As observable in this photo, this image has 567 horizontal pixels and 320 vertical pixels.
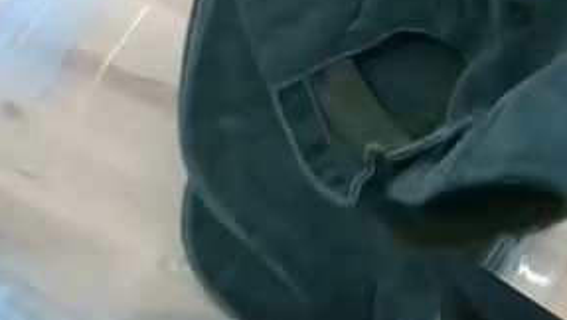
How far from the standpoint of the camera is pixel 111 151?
1.215 feet

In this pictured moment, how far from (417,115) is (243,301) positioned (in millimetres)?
128

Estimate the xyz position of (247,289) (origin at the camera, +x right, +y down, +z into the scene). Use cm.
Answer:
(-1.6, 6.0, 30.0)

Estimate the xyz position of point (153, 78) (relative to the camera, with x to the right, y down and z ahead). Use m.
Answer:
(-0.072, -0.046, 0.378)

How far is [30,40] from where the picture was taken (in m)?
0.41

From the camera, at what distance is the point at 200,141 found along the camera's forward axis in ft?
0.95

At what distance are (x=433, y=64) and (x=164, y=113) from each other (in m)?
0.18

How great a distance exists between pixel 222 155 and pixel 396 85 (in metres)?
0.09

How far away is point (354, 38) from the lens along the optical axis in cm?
23.6

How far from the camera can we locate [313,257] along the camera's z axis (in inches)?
10.69

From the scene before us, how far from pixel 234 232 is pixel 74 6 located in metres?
0.20

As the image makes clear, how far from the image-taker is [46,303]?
0.35 metres

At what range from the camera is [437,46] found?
229mm

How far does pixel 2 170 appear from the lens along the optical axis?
0.39 m

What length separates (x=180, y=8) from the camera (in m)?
0.39

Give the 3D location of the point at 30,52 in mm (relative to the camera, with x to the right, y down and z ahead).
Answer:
(-149, -64, 406)

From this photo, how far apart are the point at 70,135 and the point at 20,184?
3.9cm
